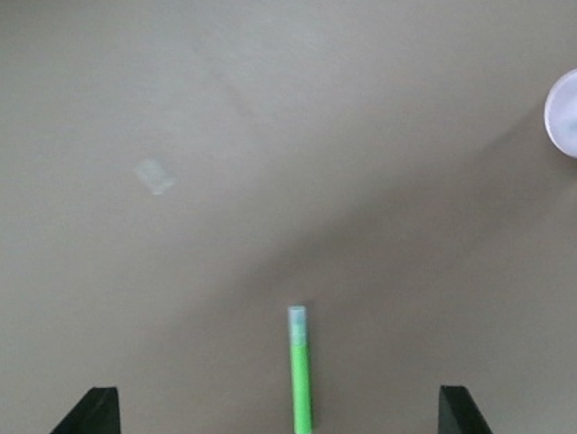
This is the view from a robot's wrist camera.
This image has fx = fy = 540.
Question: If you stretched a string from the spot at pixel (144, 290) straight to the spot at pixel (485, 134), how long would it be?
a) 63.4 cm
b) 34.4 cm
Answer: b)

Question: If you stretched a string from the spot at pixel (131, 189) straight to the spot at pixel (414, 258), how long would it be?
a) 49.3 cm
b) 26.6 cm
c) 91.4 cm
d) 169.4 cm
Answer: b)

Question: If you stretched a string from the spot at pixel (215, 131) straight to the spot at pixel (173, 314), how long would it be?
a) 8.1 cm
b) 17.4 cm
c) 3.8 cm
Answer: b)

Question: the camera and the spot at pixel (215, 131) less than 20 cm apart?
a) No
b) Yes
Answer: a)

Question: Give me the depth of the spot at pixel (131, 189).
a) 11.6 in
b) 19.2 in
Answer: b)

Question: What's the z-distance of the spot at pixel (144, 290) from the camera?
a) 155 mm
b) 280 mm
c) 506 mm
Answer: c)

